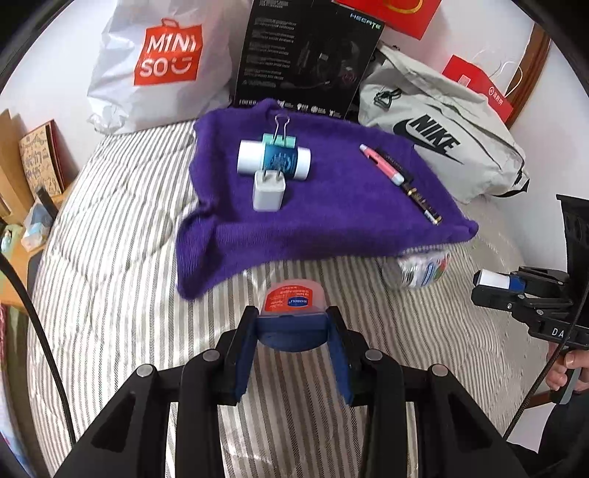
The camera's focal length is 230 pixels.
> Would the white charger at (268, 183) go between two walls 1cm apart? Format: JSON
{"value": false}
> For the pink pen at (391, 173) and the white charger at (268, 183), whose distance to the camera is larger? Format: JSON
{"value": "pink pen"}
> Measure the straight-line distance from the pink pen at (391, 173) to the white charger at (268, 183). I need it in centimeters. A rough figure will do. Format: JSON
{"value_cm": 20}
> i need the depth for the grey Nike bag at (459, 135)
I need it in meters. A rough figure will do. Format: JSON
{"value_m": 0.27}
